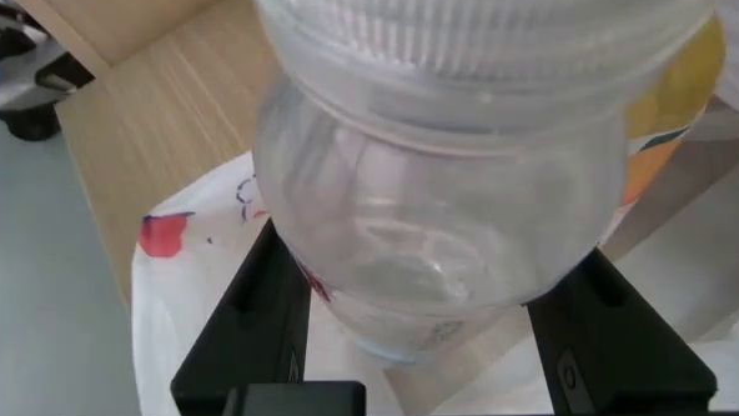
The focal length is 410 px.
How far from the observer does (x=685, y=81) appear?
0.112 meters

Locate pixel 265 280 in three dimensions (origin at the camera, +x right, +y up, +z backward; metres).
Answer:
(-0.022, -0.015, -0.087)

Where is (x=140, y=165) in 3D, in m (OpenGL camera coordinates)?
(-0.195, 0.036, -0.348)

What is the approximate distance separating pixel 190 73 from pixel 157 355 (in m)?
0.327

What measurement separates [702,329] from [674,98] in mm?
136

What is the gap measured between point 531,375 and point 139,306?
0.598 ft

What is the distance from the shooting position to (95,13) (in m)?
0.403

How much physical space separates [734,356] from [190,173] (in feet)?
1.141

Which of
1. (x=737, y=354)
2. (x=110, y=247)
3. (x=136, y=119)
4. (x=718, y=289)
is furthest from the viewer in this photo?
(x=136, y=119)

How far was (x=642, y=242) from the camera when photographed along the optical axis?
0.224m

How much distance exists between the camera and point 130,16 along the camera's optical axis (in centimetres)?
41.8

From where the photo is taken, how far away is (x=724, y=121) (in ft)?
0.739

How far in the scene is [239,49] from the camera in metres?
0.406

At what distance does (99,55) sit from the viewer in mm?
428

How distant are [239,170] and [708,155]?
0.264m

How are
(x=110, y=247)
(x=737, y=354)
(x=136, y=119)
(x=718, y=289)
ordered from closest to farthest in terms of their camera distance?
(x=737, y=354) → (x=718, y=289) → (x=110, y=247) → (x=136, y=119)

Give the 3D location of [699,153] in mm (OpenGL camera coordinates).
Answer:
(196, 33, -238)

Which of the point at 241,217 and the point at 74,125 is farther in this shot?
the point at 74,125

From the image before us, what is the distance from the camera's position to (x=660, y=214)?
0.229m

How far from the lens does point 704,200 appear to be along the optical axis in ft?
0.742

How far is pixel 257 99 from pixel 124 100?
147 mm

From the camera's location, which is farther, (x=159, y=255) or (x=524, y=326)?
(x=524, y=326)

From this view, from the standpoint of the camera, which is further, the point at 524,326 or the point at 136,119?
the point at 136,119
